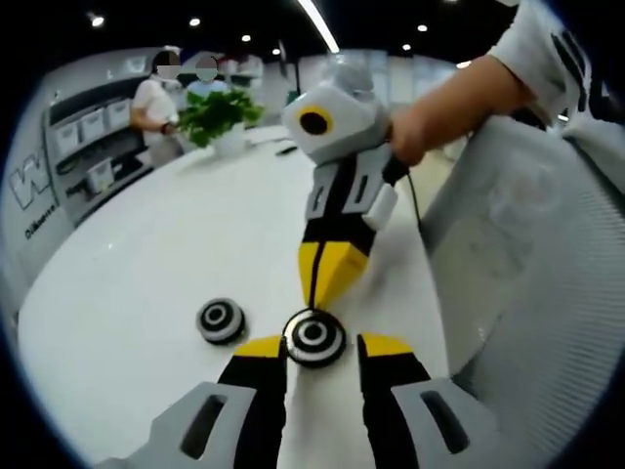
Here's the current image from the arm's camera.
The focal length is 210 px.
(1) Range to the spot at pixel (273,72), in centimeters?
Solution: 388.3 centimeters.
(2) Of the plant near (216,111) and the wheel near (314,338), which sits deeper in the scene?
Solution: The plant.
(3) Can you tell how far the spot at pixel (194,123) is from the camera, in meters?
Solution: 0.580 meters.
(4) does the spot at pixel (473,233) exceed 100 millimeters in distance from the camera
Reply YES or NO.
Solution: YES.
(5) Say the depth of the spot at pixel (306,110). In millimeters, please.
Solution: 134 millimeters.
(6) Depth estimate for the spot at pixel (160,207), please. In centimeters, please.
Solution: 39.5 centimeters.
